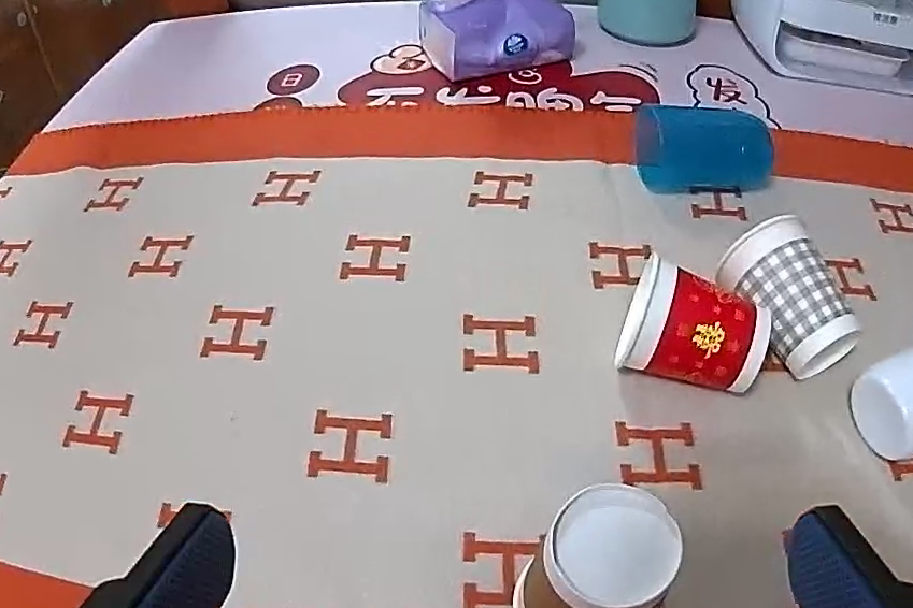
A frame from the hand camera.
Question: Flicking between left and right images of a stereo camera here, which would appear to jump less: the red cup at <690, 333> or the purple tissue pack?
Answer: the purple tissue pack

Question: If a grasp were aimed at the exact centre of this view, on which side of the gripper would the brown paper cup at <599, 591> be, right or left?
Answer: right

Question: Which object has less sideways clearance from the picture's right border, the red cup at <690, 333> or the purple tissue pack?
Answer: the red cup

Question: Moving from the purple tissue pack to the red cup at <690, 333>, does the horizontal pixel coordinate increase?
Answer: yes

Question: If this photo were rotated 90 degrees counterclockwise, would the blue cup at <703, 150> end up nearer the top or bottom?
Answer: top

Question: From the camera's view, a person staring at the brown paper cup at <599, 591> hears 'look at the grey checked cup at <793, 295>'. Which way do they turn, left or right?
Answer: right

